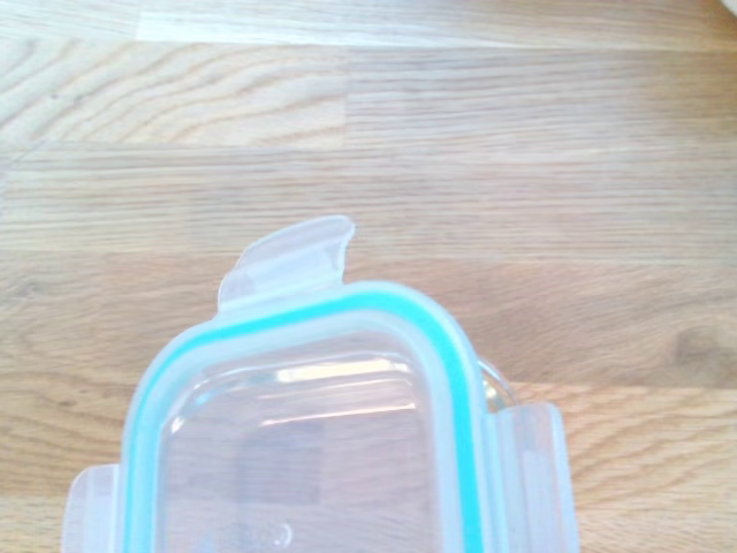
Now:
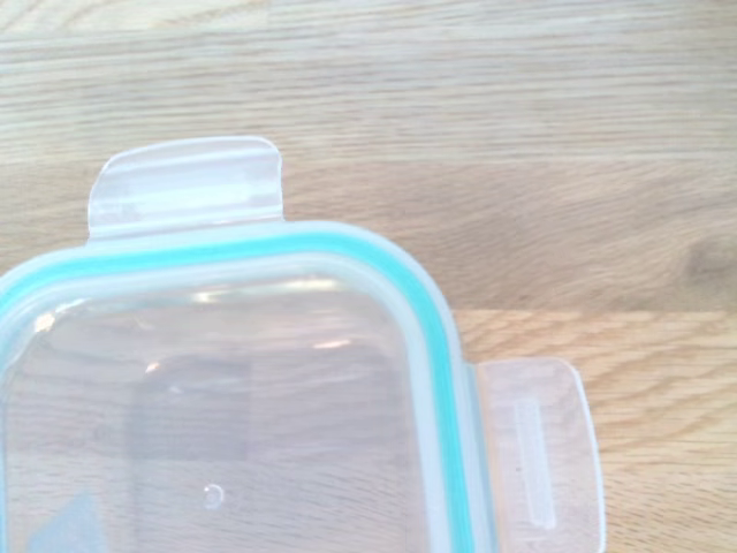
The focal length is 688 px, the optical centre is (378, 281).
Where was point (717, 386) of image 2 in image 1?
[698, 448]
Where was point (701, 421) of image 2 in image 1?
[685, 475]
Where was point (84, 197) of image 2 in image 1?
[191, 281]
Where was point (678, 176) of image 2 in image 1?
[668, 279]
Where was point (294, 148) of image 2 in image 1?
[362, 246]
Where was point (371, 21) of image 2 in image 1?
[425, 145]
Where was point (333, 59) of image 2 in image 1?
[394, 175]
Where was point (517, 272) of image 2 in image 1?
[541, 352]
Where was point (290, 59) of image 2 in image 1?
[360, 174]
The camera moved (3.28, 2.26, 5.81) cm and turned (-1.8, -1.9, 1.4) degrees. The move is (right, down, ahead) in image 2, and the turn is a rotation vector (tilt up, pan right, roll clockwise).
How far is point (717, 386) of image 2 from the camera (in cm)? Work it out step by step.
Same point in image 1: (698, 448)
Lens distortion: small
With the camera's turn undone = (698, 448) rotated by (1.8, 1.9, -1.4) degrees = (728, 420)
Shift in y = 420 - 386 = 34 px
Pixels from centre = 420 - 281 = 139 px
Depth = (focal length · move down - pixels from centre · move ahead) / shift = (688 · 2.26 - 139 · 5.81) / 34 = (1554.88 - 807.59) / 34 = 747.29 / 34 = 22.0 cm
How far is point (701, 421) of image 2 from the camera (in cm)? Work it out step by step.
Same point in image 1: (685, 475)
Lens distortion: small
With the camera's turn undone = (685, 475) rotated by (1.8, 1.9, -1.4) degrees = (715, 447)
Shift in y = 447 - 421 = 26 px
Pixels from centre = 447 - 281 = 166 px
Depth = (focal length · move down - pixels from centre · move ahead) / shift = (688 · 2.26 - 166 · 5.81) / 26 = (1554.88 - 964.46) / 26 = 590.42 / 26 = 22.7 cm
